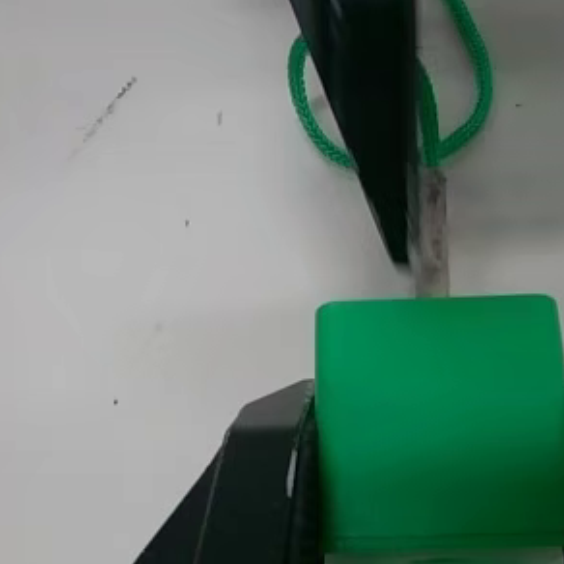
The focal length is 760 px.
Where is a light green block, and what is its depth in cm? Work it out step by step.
Location: (441, 394)
Edge pixels: (440, 301), (453, 550)
Size in pixels = sqrt((453 - 440)**2 + (550 - 301)**2) = 249 px
True size ~ 2.7 cm
Depth = focal length * true size / size in pixels = 760 * 2.7 / 249 = 8.2 cm
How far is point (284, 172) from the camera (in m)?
0.127
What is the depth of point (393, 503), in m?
0.078
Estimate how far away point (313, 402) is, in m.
0.085
